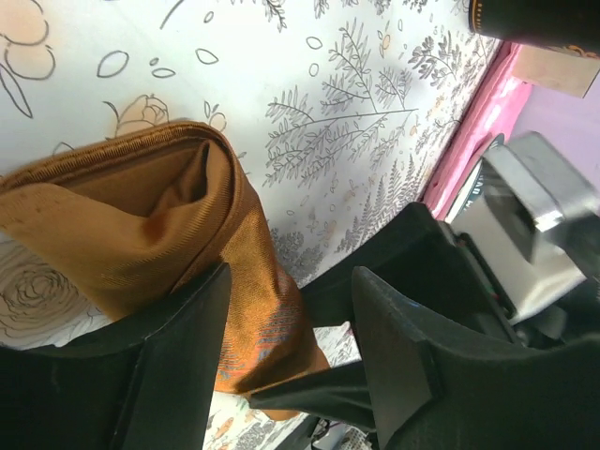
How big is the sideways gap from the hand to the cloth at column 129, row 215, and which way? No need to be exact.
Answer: 5 centimetres left.
